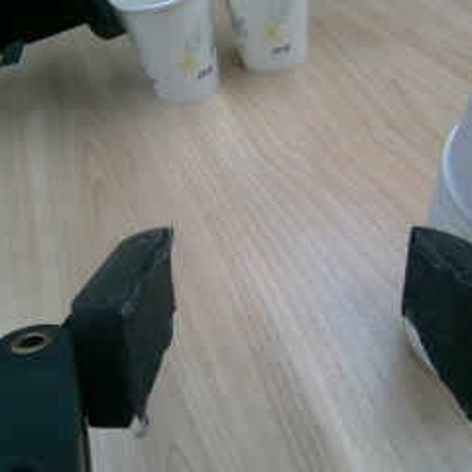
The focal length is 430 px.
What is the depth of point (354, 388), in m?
0.18
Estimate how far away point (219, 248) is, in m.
0.24
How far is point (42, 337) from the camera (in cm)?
6.8
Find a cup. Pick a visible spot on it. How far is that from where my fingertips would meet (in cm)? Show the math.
Where the fingertips would meet: at (288, 260), depth ≈ 11.2 cm
Cup: at (268, 22), depth ≈ 30.8 cm
Forward = object depth - fingertip depth = 30.8 - 11.2 = 19.6 cm
Right of the fingertips ≈ 0.1 cm
Down from the fingertips ≈ -16.0 cm
Distance = √(forward² + right² + down²) = √(19.6² + 0.1² + (-16.0)²) = 25.3 cm
